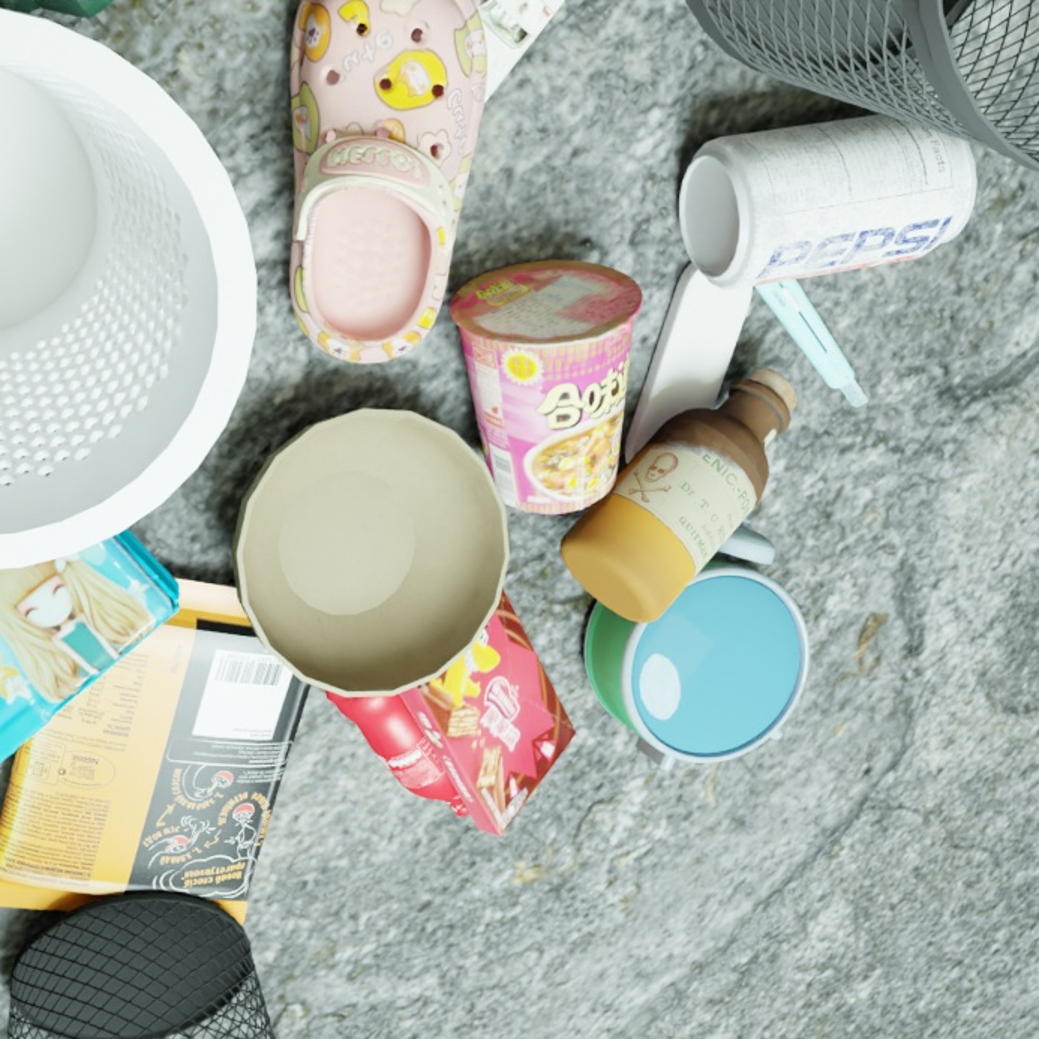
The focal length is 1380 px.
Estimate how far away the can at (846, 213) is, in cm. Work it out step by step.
Opposite edges: (678, 220), (977, 174)
True size ≈ 16.0 cm
Apparent size = sqrt((977 - 678)^2 + (220 - 174)^2) = 303 px
Depth = focal length * true size / apparent size = 1380 * 16.0 / 303 = 72.9 cm
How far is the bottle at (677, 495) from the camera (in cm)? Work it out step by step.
Opposite edges: (788, 381), (592, 597)
True size ≈ 16.1 cm
Apparent size = sqrt((788 - 592)^2 + (597 - 381)^2) = 292 px
Depth = focal length * true size / apparent size = 1380 * 16.1 / 292 = 76.1 cm
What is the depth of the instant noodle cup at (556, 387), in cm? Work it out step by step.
Opposite edges: (545, 260), (545, 513)
True size ≈ 13.4 cm
Apparent size = 513 - 260 = 253 px
Depth = focal length * true size / apparent size = 1380 * 13.4 / 253 = 73.1 cm
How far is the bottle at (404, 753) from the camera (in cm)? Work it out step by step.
Opposite edges: (325, 693), (463, 812)
True size ≈ 10.8 cm
Apparent size = sqrt((463 - 325)^2 + (812 - 693)^2) = 182 px
Depth = focal length * true size / apparent size = 1380 * 10.8 / 182 = 81.9 cm
